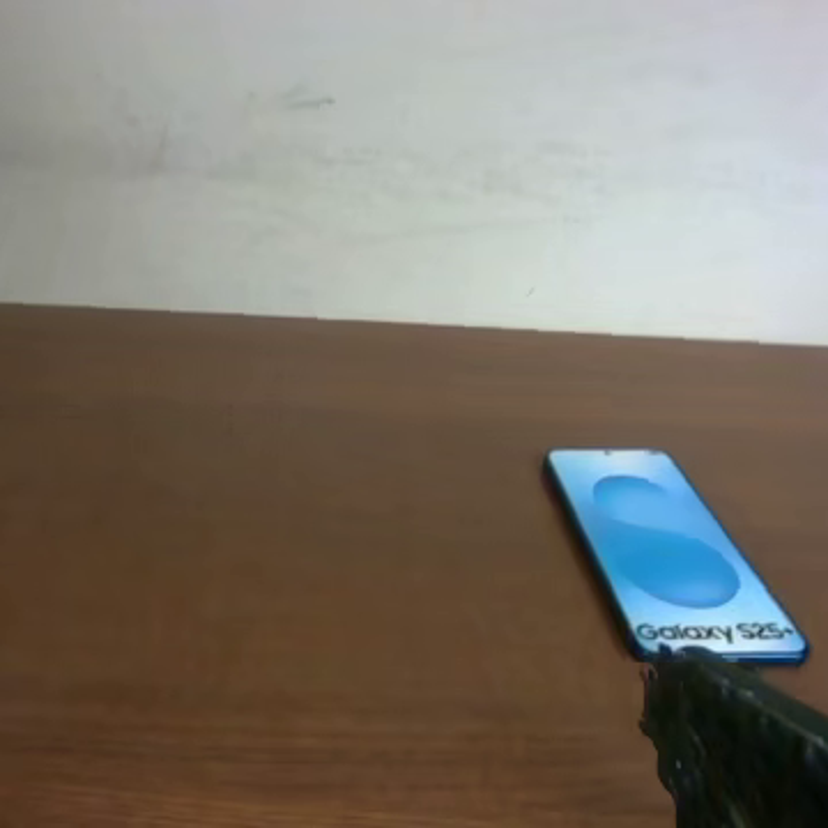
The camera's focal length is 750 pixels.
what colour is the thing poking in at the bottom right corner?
it's black or very dark.
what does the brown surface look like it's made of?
it looks like wood, or something with a wood-grain finish.
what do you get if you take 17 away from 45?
you get 28.
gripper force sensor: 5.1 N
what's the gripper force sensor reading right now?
it's reading 5.1 N.
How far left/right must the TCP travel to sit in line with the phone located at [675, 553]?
18 centimetres right
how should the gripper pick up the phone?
gently, by its side edges
